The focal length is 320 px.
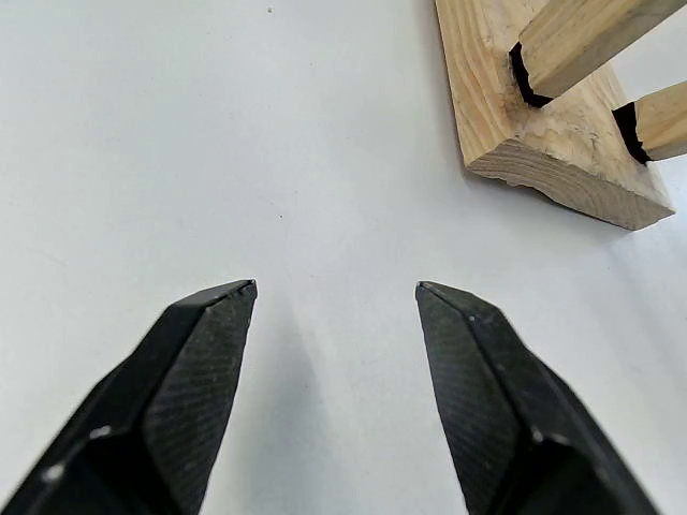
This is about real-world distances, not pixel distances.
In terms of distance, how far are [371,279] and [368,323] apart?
19 millimetres

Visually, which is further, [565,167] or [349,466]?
[565,167]

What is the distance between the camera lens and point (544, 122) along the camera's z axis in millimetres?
171

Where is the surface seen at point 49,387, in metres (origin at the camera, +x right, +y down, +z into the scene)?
(-0.085, 0.033, 0.094)

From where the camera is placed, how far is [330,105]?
16.2 centimetres

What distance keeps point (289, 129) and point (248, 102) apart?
0.068 ft

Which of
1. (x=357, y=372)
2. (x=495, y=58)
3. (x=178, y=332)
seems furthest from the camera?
(x=495, y=58)

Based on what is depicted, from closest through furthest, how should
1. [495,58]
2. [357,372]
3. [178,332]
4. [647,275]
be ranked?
[178,332] < [357,372] < [495,58] < [647,275]

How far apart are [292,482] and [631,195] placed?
241mm

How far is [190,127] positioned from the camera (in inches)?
5.23

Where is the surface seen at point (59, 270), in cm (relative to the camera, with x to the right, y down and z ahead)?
(-9.0, -0.1, 10.3)

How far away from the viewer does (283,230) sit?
133 millimetres

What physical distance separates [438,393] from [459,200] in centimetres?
12.1

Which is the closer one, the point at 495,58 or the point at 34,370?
the point at 34,370

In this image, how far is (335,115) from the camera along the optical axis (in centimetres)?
16.2

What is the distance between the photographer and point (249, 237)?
0.127 m

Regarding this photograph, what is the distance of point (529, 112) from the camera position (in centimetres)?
16.8

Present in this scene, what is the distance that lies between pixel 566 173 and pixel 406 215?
3.79 inches

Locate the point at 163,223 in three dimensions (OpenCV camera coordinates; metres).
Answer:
(-0.065, -0.018, 0.118)

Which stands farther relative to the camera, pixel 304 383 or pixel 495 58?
pixel 495 58

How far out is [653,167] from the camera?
218 mm

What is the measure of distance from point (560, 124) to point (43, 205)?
237 mm

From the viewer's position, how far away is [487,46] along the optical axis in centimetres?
17.2
